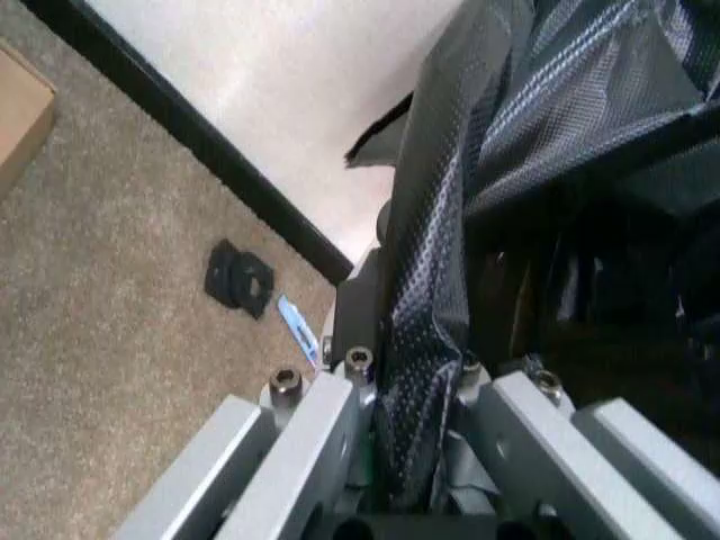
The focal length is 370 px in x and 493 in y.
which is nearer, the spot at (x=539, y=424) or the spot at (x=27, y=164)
spot at (x=539, y=424)
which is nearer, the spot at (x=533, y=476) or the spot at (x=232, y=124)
spot at (x=533, y=476)
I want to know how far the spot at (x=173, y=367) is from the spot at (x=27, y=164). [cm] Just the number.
18.7
